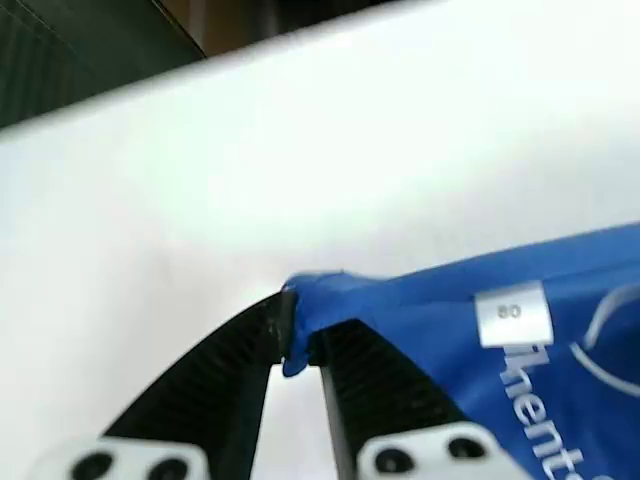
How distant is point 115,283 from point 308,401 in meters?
0.161

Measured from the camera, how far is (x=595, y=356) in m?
0.204

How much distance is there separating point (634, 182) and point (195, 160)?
27.1 cm

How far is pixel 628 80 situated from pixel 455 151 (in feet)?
0.332

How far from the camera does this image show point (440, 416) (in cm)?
8.5

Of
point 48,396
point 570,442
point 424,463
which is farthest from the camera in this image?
point 48,396

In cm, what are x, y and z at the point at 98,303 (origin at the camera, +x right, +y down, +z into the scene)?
(-15.4, 4.4, 31.5)

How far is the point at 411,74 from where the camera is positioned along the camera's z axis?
11.59 inches

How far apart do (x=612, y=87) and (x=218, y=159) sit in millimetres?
247

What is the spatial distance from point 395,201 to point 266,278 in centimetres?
9.3

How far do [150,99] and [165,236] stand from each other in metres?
0.118

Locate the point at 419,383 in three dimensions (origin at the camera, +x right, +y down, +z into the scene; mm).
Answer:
(21, 30, 96)

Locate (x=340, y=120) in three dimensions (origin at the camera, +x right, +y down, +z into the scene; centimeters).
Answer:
(1.4, -7.9, 30.0)

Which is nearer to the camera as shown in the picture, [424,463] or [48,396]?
[424,463]

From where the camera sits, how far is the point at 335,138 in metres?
0.297

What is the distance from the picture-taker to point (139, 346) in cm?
29.6

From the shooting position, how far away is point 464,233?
255mm

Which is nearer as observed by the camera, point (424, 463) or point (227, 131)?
point (424, 463)

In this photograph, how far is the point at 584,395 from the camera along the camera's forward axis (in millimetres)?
204

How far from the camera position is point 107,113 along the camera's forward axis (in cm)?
36.5

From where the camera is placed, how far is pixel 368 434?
8.2 centimetres

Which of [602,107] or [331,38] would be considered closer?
[602,107]

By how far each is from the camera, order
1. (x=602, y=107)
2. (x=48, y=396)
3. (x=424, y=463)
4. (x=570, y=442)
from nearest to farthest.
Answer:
(x=424, y=463)
(x=570, y=442)
(x=602, y=107)
(x=48, y=396)
